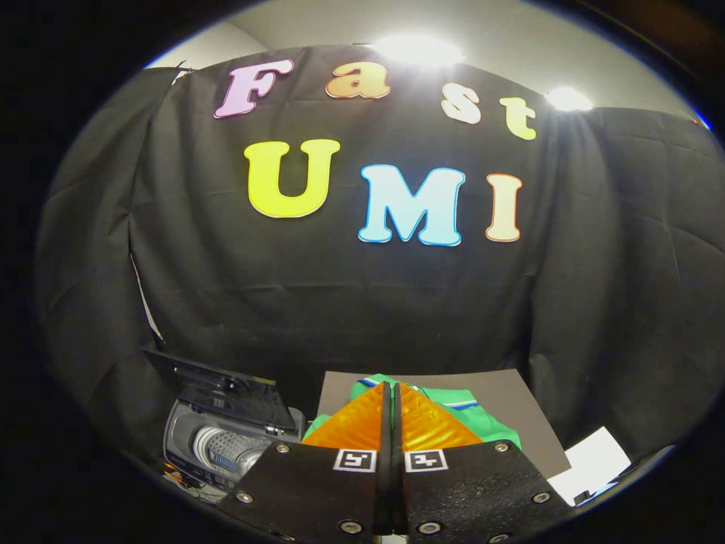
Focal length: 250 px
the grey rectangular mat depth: 324 millimeters
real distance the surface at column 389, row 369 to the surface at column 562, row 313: 783 millimeters
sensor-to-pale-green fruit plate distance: not in this picture
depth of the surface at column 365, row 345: 959 millimeters
